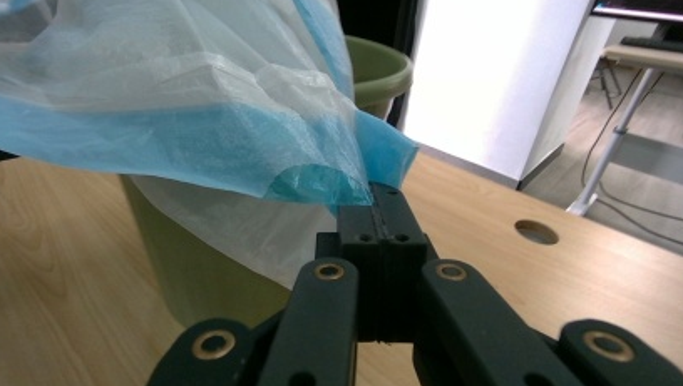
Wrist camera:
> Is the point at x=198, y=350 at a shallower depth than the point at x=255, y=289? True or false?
true
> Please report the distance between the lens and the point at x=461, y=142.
approximately 188.2 centimeters
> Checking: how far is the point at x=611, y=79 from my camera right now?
approximately 372.6 centimeters
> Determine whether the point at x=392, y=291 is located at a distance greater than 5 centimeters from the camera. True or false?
true
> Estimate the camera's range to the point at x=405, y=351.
approximately 28.0 centimeters
